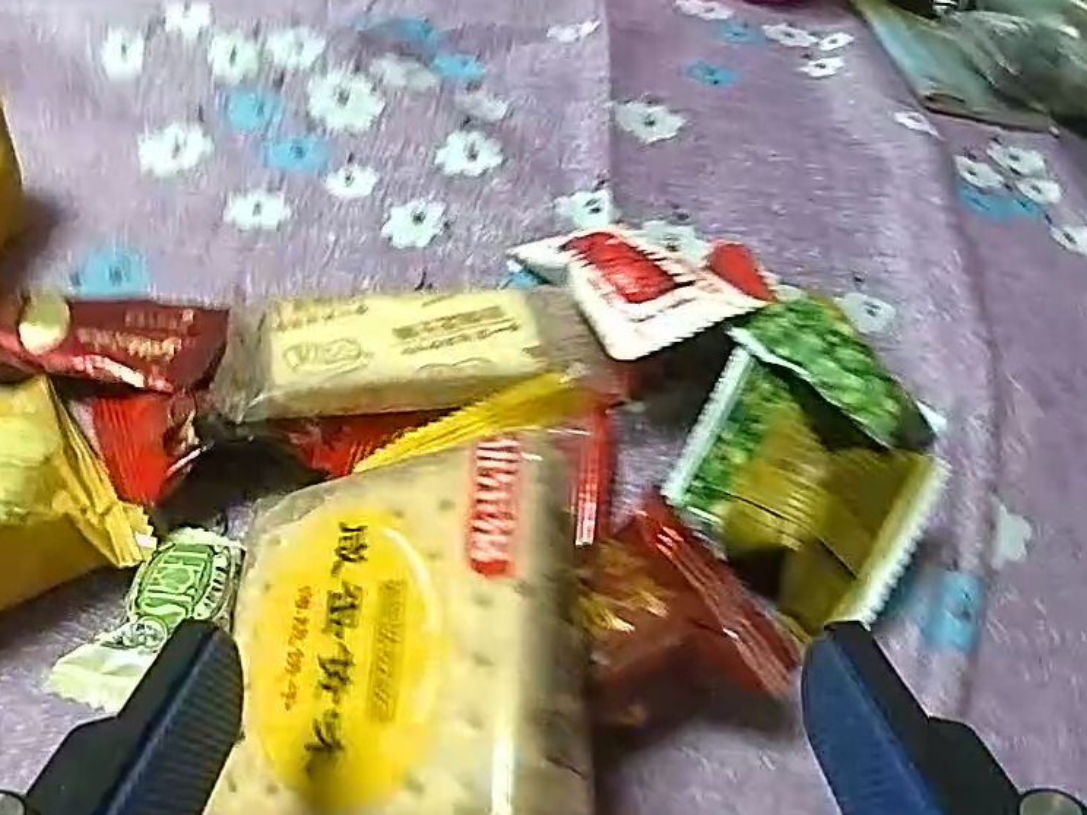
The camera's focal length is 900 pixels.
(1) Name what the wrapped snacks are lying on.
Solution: A purple cloth with a flower pattern
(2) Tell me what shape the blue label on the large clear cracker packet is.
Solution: The label is yellow, not blue; it's oval.
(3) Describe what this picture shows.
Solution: A gripper with two dark blue and black fingers is over a pile of individually wrapped snacks in yellow, red, green and clear packaging on a purple floral cloth.
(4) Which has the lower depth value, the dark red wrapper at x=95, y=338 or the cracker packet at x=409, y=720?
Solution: the cracker packet
